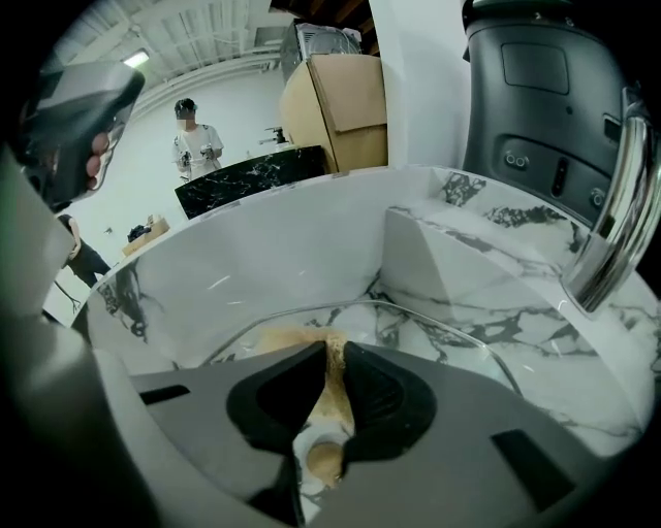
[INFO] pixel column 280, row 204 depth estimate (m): 0.111
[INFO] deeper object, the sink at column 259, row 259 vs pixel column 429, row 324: pixel column 429, row 324
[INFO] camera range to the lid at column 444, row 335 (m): 0.144
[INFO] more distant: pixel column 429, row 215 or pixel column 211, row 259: pixel column 429, row 215
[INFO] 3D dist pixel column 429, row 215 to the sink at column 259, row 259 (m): 0.167
